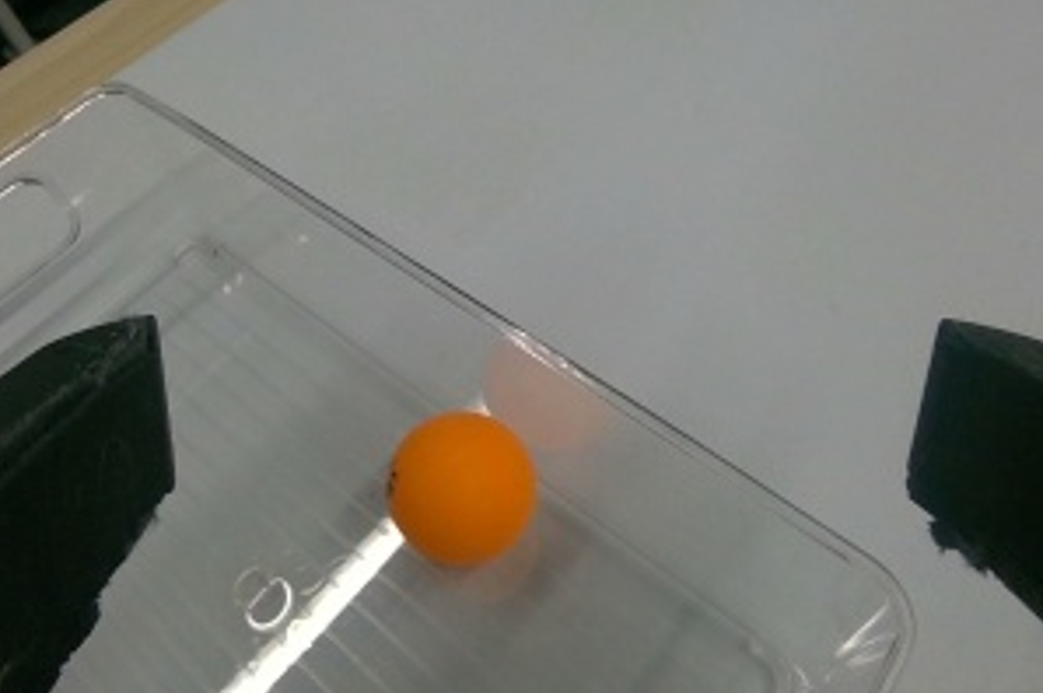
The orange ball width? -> roughly 3.7 cm
